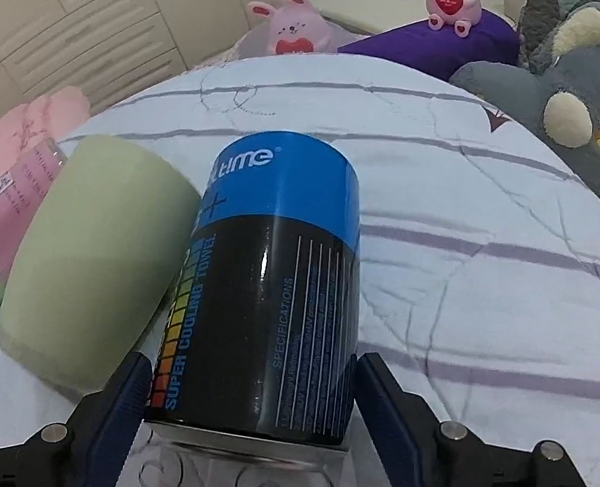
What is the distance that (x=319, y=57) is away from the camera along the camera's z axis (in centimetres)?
29.3

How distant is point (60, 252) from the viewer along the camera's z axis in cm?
12.5

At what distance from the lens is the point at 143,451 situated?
0.419 feet

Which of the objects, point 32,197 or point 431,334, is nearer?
point 431,334

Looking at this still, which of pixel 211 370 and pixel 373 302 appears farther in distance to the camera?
pixel 373 302

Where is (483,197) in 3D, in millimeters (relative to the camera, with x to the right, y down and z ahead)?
(95, -24, 173)

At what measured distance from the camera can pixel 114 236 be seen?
135 millimetres

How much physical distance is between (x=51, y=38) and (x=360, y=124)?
1.769 meters

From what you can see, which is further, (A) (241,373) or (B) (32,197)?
(B) (32,197)

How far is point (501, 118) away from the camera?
0.692ft

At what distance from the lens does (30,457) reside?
5.3 cm

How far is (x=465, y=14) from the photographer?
0.559 meters

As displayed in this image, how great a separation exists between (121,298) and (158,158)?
0.200ft

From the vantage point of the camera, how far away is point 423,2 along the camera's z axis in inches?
37.97

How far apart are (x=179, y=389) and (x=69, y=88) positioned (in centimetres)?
151.4

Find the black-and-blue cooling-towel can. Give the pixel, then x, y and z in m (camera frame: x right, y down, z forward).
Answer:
(264, 299), at (-0.009, 0.015, 0.096)

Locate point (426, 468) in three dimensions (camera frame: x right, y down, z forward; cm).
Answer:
(2.9, 4.7, 6.6)

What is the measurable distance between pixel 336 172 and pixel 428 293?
6.5 cm
